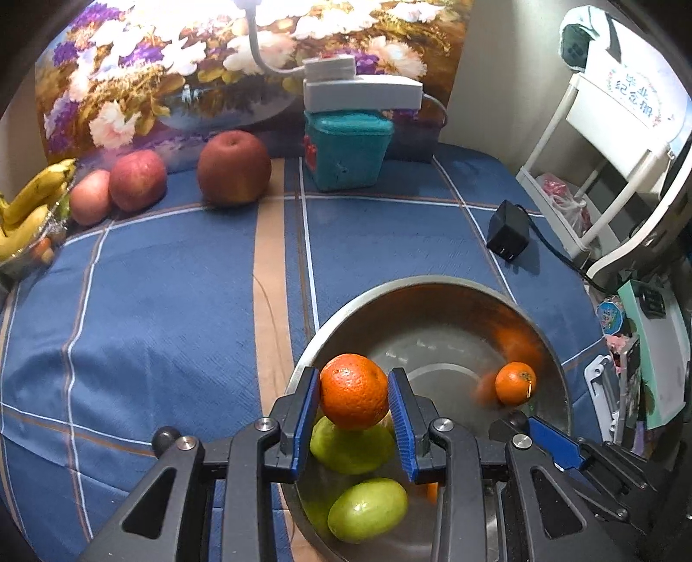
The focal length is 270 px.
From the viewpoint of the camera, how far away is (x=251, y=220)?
0.231m

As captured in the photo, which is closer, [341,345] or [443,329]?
[341,345]

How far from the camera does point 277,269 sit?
0.208 meters

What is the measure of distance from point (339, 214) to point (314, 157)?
68 millimetres

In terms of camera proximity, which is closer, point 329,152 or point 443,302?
point 443,302

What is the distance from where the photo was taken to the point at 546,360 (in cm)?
18.3

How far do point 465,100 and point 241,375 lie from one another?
0.500 m

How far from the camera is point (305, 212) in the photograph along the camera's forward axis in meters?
0.246

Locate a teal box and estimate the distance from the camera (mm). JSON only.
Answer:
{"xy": [346, 149], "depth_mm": 225}

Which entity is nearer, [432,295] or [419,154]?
[432,295]

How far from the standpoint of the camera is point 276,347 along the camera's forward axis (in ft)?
0.588

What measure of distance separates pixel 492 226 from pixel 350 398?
0.889 feet

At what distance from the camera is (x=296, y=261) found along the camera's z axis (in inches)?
8.45

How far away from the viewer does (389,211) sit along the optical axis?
26.7 cm

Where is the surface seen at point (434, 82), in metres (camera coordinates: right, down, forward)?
(0.105, -0.278, 0.234)

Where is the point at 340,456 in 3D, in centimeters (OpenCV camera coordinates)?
(-0.6, 8.5, 13.0)

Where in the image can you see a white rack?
(606, 143)

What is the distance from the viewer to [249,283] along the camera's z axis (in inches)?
7.81

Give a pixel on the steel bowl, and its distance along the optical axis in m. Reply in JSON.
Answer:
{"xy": [433, 294], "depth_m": 0.197}

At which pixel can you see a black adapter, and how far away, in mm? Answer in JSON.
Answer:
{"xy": [508, 231], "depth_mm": 241}

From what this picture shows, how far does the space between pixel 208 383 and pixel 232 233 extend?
136 millimetres
